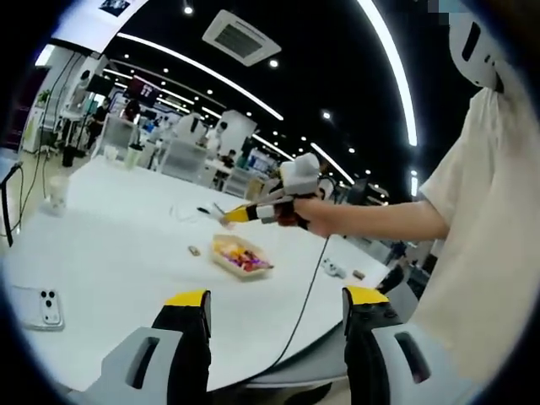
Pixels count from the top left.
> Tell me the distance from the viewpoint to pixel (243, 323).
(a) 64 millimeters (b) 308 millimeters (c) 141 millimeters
b
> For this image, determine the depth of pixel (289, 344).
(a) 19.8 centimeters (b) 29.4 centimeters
b
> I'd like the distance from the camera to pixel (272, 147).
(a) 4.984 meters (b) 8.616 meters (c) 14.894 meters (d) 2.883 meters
a
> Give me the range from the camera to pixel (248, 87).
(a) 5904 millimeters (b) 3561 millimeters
b
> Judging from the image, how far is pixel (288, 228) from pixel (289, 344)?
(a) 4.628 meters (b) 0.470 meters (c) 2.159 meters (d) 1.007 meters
d
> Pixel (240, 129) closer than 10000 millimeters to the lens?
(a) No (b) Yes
b
